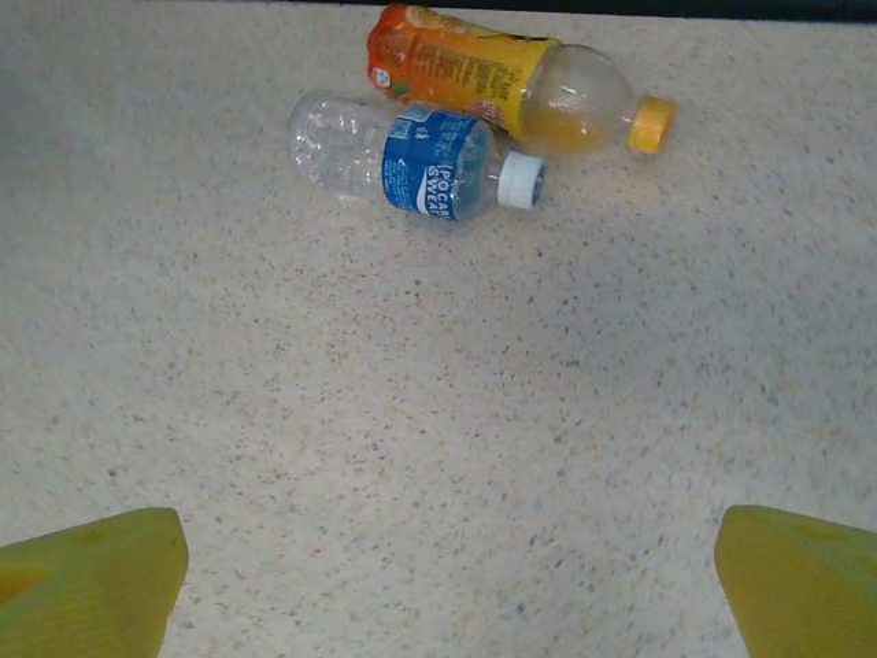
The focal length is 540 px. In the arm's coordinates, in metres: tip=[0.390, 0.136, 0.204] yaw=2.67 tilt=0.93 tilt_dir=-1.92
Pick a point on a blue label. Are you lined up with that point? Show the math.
Blue label: pixel (411, 162)
Spot straight below the gripper: (509, 574)
Gap right in the image ≈ -0.041 m
Gap up in the image ≈ 0.214 m
Image right, in the arm's axes = (cos(yaw), sin(yaw)) = (cos(2.67), sin(2.67)) = (-0.891, 0.454)
Image up, in the arm's axes = (-sin(yaw), cos(yaw)) = (-0.454, -0.891)
Move = gap right * image right + gap up * image up = -0.041 * (-0.891, 0.454) + 0.214 * (-0.454, -0.891) = (-0.061, -0.209) m
Goal = tip + move = (0.390, 0.136) + (-0.061, -0.209) = (0.329, -0.073) m
Distance to move = sqrt((-0.061)^2 + (-0.209)^2) = 0.218 m
Lined up (within 0.02 m)? 0.218 >= 0.02, so no
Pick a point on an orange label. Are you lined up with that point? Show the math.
Orange label: pixel (507, 82)
Spot straight below the gripper: (509, 574)
Gap right in the image ≈ 0.018 m
Gap up in the image ≈ 0.267 m
Image right, in the arm's axes = (cos(yaw), sin(yaw)) = (cos(2.67), sin(2.67)) = (-0.891, 0.454)
Image up, in the arm's axes = (-sin(yaw), cos(yaw)) = (-0.454, -0.891)
Move = gap right * image right + gap up * image up = 0.018 * (-0.891, 0.454) + 0.267 * (-0.454, -0.891) = (-0.137, -0.230) m
Goal = tip + move = (0.390, 0.136) + (-0.137, -0.230) = (0.253, -0.094) m
Distance to move = sqrt((-0.137)^2 + (-0.230)^2) = 0.268 m
Lined up (within 0.02 m)? 0.268 >= 0.02, so no
